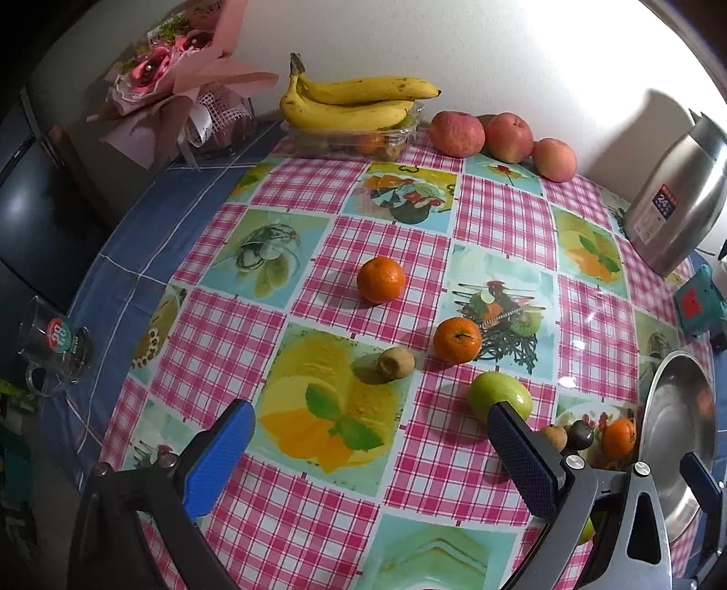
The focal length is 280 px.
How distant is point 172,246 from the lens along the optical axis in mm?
295

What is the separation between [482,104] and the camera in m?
0.307

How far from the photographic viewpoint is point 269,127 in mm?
414

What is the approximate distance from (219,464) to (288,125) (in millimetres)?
395

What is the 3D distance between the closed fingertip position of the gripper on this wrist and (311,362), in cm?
10.4

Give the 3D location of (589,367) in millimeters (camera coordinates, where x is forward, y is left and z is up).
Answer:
(204, -213, -46)

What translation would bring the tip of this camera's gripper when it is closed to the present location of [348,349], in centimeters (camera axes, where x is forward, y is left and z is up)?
(9.7, 1.6, 1.1)

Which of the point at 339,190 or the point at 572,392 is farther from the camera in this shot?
the point at 339,190

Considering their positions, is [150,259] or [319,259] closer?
[319,259]

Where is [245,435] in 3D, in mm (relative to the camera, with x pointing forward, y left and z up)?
(96, 49, -46)

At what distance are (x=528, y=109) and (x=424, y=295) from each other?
36.0 centimetres

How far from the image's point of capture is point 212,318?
0.246 meters

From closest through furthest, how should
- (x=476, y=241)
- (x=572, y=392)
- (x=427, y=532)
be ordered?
(x=427, y=532) → (x=572, y=392) → (x=476, y=241)

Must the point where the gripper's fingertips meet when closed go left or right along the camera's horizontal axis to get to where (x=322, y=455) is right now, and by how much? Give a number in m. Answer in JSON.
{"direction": "left", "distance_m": 0.034}

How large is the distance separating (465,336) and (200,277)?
0.274 metres

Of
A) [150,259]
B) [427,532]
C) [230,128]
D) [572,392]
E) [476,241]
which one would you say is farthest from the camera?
[230,128]

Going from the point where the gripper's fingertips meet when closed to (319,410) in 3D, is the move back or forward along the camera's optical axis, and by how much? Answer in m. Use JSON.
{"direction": "forward", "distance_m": 0.077}

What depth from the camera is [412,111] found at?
30.8 centimetres

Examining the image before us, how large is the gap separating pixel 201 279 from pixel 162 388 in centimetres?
12.5

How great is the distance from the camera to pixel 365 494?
17.7 centimetres

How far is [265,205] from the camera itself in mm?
306

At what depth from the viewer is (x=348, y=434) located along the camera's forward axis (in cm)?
19.8

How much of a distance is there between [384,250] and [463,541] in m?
0.268

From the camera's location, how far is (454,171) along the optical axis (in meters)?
0.321

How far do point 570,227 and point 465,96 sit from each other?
0.825ft

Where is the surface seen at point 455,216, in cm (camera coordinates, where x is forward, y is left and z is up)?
(28.1, -9.5, 11.3)

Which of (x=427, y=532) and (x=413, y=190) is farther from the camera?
(x=413, y=190)
